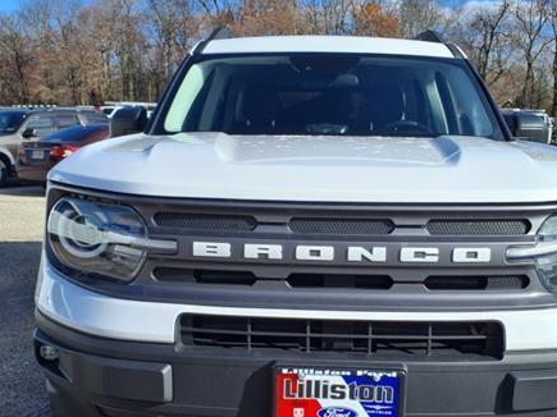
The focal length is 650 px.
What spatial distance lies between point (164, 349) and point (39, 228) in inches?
317

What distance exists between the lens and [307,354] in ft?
6.42

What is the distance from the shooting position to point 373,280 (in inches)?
79.0

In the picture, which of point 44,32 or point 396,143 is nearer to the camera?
point 396,143

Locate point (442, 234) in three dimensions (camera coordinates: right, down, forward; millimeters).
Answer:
(498, 80, 1965)

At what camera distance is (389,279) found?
1.98 m

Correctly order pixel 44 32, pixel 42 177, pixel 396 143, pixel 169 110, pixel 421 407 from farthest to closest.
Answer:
1. pixel 44 32
2. pixel 42 177
3. pixel 169 110
4. pixel 396 143
5. pixel 421 407

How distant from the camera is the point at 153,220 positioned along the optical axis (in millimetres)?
2051

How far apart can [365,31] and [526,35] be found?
19.2 metres

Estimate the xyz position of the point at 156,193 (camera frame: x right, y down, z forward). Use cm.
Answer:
(-37, -4, 202)

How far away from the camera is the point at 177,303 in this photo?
1.99 metres

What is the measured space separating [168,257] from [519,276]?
109cm

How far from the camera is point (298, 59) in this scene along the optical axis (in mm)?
3770

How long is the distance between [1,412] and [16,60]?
258ft

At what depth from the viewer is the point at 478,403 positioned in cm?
193

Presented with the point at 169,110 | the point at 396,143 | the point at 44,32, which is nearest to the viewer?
the point at 396,143

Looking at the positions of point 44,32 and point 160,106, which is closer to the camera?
point 160,106

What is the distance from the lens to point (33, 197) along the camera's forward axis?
13129 mm

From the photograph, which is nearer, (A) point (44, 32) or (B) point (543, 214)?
(B) point (543, 214)

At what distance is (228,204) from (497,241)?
2.70 ft

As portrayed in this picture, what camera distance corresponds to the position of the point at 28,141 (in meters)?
13.8

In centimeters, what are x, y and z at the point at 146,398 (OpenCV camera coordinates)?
(-40, 58, 199)

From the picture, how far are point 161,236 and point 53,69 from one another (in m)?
72.6
